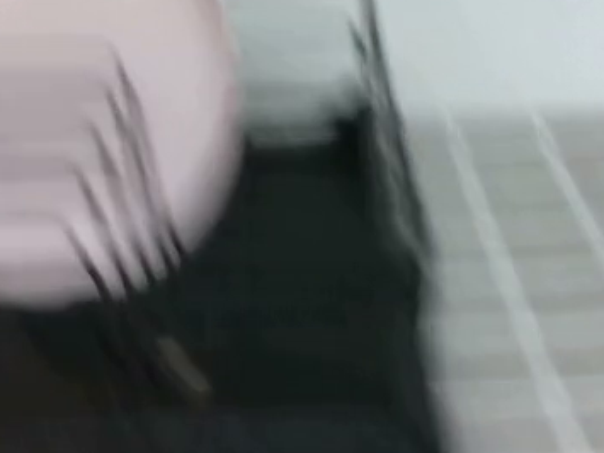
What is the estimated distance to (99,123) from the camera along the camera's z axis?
1.358ft

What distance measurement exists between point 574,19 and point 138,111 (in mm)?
249

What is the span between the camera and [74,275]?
438mm

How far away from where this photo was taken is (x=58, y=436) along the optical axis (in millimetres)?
413

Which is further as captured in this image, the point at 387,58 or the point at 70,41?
the point at 387,58

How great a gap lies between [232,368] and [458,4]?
0.759 ft

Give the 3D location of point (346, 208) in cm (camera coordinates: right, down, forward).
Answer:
(2.2, -0.9, 52.2)

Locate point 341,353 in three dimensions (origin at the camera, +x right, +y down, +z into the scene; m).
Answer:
(0.016, 0.053, 0.431)

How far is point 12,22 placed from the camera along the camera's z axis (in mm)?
397

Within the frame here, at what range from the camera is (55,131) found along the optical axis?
1.359 ft

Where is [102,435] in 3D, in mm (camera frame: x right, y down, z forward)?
(-79, 82, 409)

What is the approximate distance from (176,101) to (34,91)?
0.056 meters

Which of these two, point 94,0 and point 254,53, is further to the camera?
point 254,53

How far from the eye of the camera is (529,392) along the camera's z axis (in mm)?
417

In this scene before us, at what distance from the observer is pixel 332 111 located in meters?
0.574

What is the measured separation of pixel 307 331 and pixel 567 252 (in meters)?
0.140

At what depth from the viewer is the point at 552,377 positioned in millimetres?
423

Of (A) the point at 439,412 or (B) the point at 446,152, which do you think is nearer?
(A) the point at 439,412

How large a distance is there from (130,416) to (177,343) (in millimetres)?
41

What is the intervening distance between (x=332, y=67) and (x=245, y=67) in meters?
0.047

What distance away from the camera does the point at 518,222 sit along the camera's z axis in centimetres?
52.5
